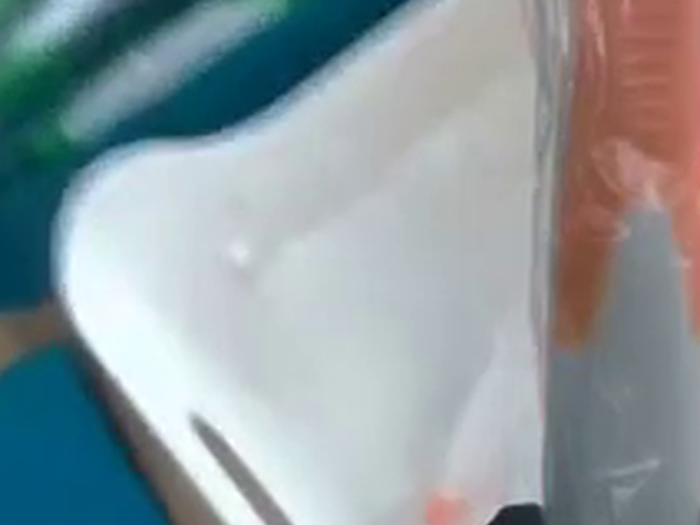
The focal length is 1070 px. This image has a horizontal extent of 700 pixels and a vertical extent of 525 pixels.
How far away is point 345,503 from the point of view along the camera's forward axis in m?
0.253

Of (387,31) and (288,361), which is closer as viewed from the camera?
(387,31)

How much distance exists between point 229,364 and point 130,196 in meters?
0.070

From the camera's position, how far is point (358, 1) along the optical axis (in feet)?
0.721

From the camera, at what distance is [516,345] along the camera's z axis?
0.255 meters

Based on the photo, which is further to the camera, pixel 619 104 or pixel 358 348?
pixel 358 348

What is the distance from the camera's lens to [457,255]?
0.261 metres

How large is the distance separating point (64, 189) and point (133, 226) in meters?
0.037

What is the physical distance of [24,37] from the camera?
27.5cm

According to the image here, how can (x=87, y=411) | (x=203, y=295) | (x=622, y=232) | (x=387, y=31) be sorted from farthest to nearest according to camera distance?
(x=87, y=411), (x=203, y=295), (x=387, y=31), (x=622, y=232)

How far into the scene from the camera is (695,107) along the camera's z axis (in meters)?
0.095

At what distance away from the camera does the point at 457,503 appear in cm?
24.8

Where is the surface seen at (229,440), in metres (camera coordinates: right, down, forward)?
(-0.023, 0.035, 0.218)

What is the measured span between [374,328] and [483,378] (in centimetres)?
2.9

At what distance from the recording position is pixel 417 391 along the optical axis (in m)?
0.256

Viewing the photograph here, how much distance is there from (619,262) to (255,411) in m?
0.176

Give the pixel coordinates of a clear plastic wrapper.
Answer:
(629, 288)

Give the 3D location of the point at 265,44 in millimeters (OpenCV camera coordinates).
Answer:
(-15, -41, 217)
